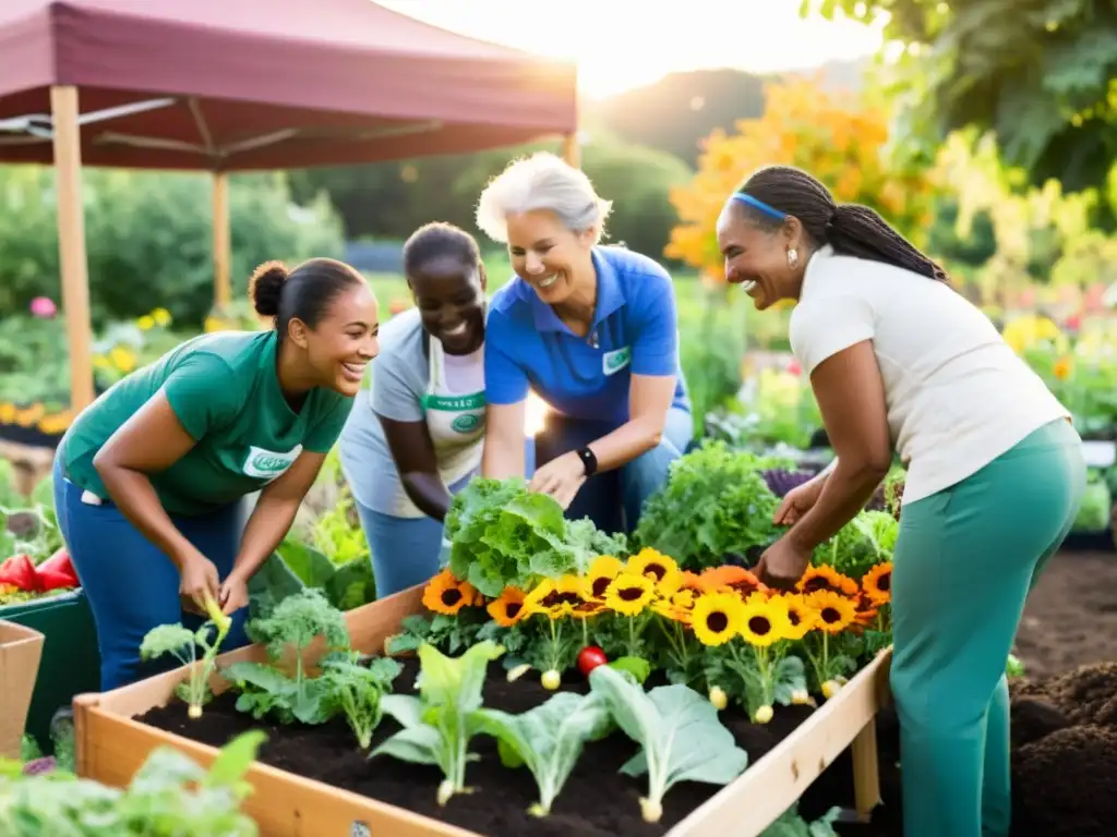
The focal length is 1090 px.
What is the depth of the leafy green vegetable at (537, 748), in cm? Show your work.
Endpoints: (477, 710), (545, 815)
True size ≈ 19.3 cm
Size in pixels = √((545 − 477)² + (815 − 710)²) = 125 px
Distance from the camera = focal length × true size / size in pixels = 1090 × 19.3 / 125 = 168.3 cm
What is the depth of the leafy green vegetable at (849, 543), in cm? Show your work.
Endpoints: (816, 566), (884, 511)
True size ≈ 21.3 cm
Size in pixels = √((884 − 816)² + (566 − 511)²) = 87 px
Distance from the camera = focal length × true size / size in pixels = 1090 × 21.3 / 87 = 266.9 cm
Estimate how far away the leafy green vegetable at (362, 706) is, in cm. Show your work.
Endpoints: (396, 660), (360, 747)
True size ≈ 16.8 cm
Size in pixels = √((396 − 360)² + (747 − 660)²) = 94 px
Distance from the camera = focal length × true size / size in pixels = 1090 × 16.8 / 94 = 194.8 cm
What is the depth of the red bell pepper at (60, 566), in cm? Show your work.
Endpoints: (59, 549), (71, 588)
True size ≈ 11.1 cm
Size in pixels = √((71 − 59)² + (588 − 549)²) = 41 px
Distance from the camera = focal length × true size / size in pixels = 1090 × 11.1 / 41 = 295.1 cm
